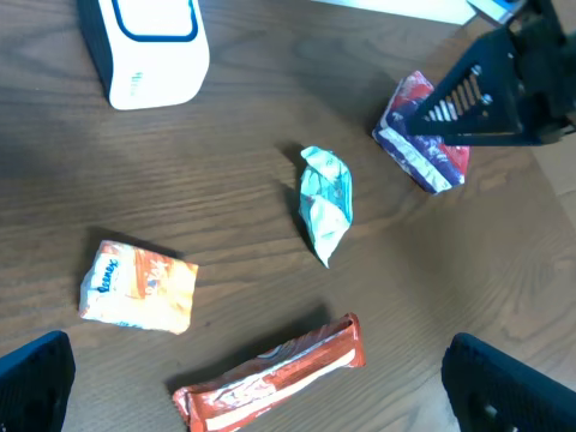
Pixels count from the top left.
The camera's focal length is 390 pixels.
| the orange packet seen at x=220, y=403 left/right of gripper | left |
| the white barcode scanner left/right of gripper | left |
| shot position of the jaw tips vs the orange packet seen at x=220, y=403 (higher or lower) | higher |
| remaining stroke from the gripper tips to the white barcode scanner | 269 mm |
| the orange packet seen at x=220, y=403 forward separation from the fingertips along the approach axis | 121 mm |
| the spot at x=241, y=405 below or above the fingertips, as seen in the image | below |
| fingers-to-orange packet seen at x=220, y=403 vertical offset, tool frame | 172 mm down |
